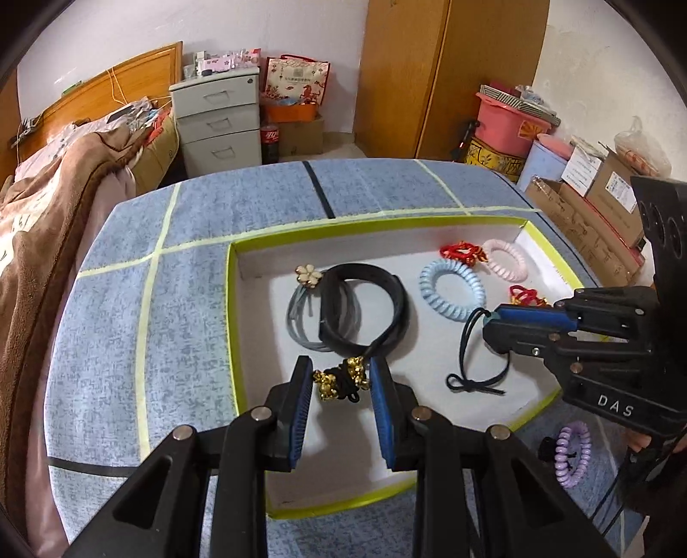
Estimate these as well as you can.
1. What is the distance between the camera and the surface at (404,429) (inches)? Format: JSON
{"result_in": 2.9}
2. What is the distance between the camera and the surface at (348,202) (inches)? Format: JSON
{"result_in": 9.4}
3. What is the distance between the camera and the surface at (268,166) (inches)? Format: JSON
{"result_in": 10.8}
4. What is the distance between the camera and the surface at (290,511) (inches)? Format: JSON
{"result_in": 2.8}
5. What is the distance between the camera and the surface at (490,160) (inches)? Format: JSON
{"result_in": 32.0}
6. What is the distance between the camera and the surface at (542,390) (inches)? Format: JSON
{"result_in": 5.4}
